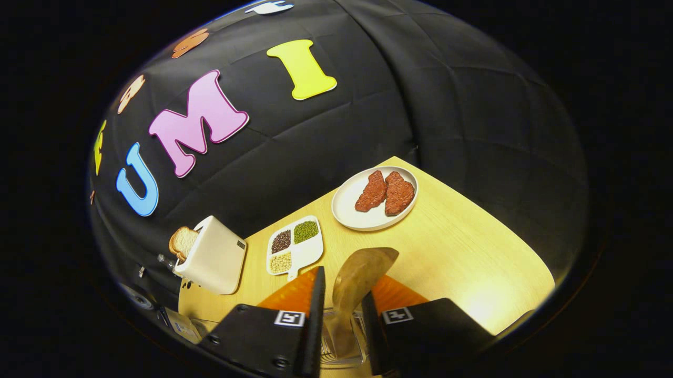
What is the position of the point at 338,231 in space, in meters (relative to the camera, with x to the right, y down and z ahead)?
(0.000, 0.095, 0.359)

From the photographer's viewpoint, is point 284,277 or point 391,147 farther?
point 391,147

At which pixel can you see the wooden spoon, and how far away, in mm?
(365, 265), 84 mm

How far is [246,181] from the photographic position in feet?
1.713

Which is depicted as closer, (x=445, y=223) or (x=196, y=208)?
(x=445, y=223)

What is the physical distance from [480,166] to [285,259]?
0.798 m

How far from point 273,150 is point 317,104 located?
0.236 metres

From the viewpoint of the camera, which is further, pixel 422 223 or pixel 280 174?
pixel 280 174

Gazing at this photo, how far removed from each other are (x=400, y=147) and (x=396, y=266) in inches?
25.14

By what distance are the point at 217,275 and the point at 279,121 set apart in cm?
54.8

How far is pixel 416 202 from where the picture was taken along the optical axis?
1.054ft

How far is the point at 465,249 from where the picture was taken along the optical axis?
0.194 meters

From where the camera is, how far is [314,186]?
0.631 meters

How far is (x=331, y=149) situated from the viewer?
1.967 feet

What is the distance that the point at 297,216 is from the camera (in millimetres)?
477

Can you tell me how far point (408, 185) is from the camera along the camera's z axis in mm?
337

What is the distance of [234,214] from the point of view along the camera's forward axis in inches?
21.46

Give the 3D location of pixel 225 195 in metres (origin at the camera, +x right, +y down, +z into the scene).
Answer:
(-0.402, 0.009, 0.506)

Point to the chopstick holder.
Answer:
[342,359]
